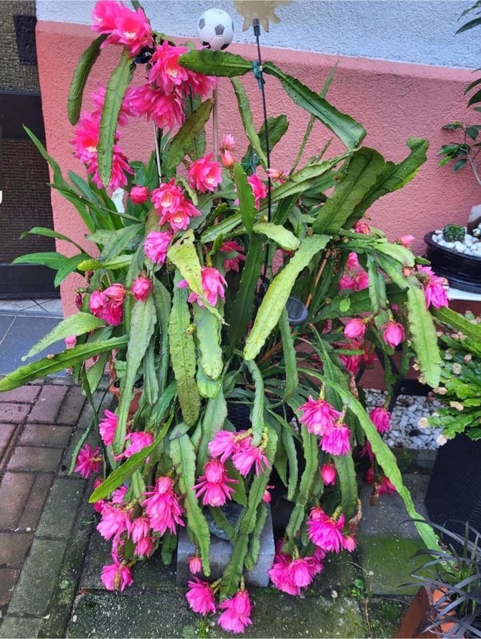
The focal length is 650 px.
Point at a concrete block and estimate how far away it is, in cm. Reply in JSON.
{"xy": [224, 556], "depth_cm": 149.0}
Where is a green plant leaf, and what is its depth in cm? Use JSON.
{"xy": [382, 458], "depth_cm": 133.6}
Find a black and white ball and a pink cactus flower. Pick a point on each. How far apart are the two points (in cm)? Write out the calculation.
Black and white ball: pixel (215, 29), depth ~ 125.6 cm
Pink cactus flower: pixel (163, 506), depth ~ 132.7 cm
Offset across the image ~ 94.5 cm
Depth offset = 132.7 - 125.6 = 7.1 cm
Distance = sqrt(offset across the image**2 + depth offset**2) = sqrt(94.5**2 + 7.1**2) = 94.8 cm
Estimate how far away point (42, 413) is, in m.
2.018
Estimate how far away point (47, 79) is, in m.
1.803
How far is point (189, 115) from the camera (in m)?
1.377
